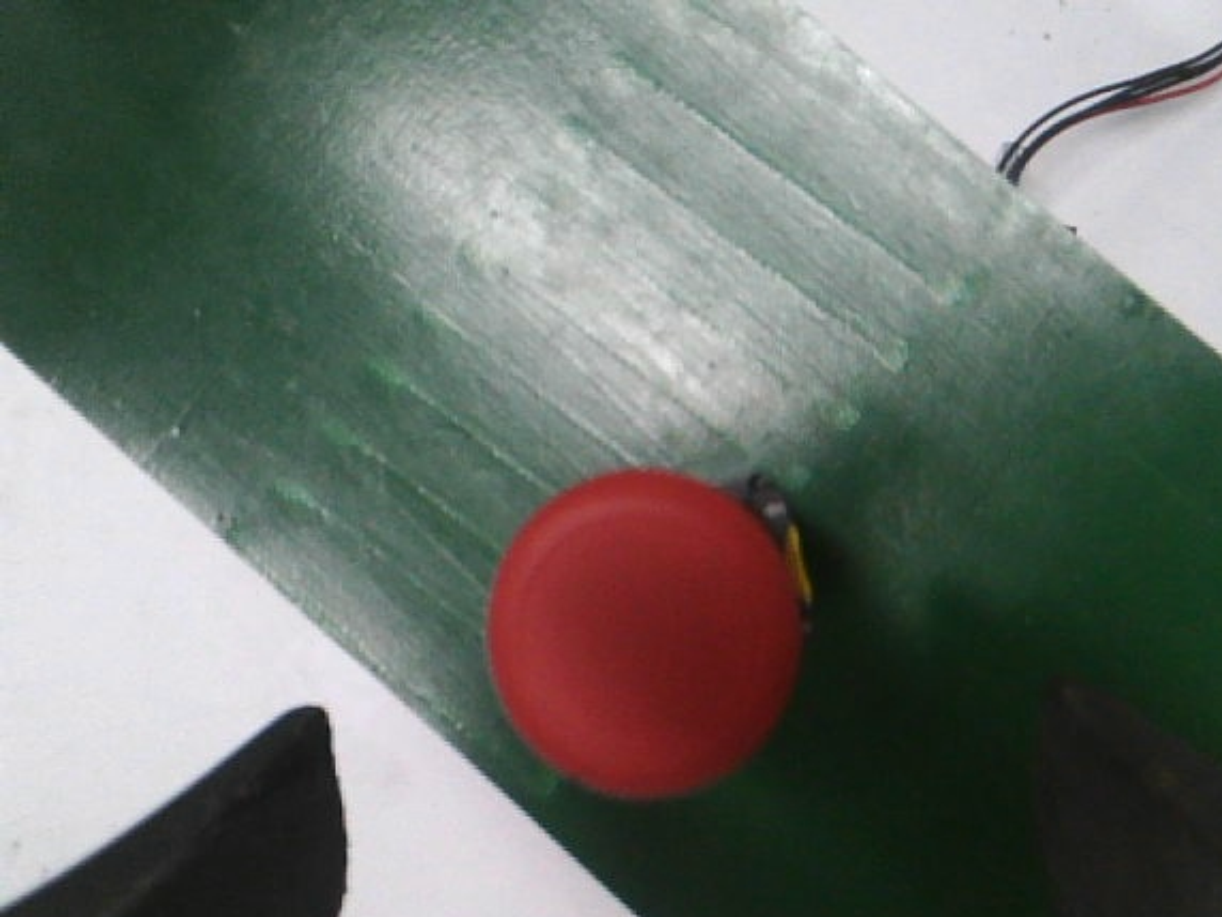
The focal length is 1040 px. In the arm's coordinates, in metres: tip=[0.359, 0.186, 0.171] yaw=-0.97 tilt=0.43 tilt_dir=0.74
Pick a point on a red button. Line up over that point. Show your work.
Red button: pixel (644, 610)
Going straight down, the gripper lands at: (699, 768)
Offset right in the picture: about -0.006 m
Offset up in the picture: about 0.018 m
Picture right, in the arm's axes = (cos(yaw), sin(yaw)) = (cos(-0.97), sin(-0.97)) = (0.565, -0.825)
Picture up, in the arm's axes = (-sin(yaw), cos(yaw)) = (0.825, 0.565)
Move = offset right * picture right + offset up * picture up = -0.006 * (0.565, -0.825) + 0.018 * (0.825, 0.565) = (0.011, 0.015) m
Goal = tip + move = (0.359, 0.186) + (0.011, 0.015) = (0.370, 0.201) m
Length of the move = sqrt(0.011^2 + 0.015^2) = 0.019 m
Lined up before the move (within 0.02 m)? 0.019 < 0.02, so yes
